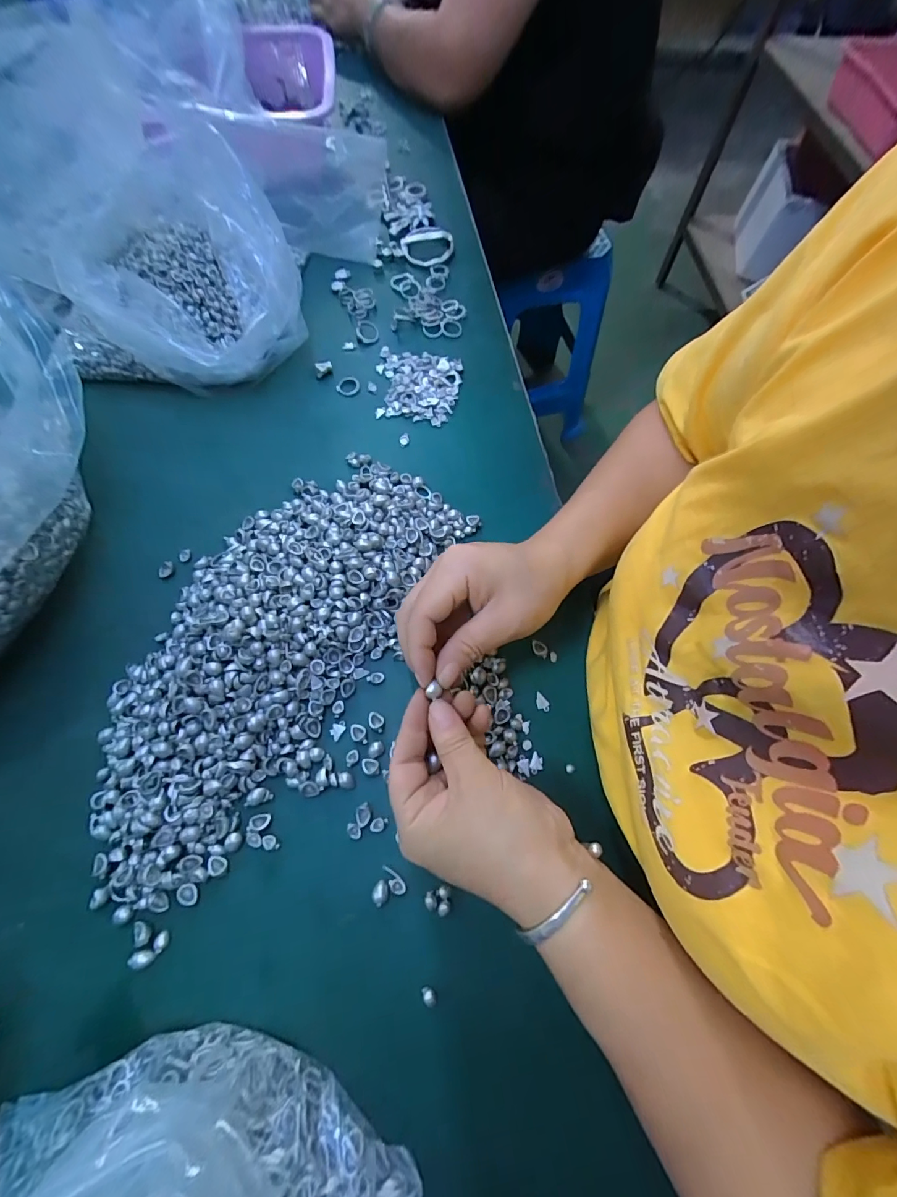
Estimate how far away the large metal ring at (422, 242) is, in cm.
50.9
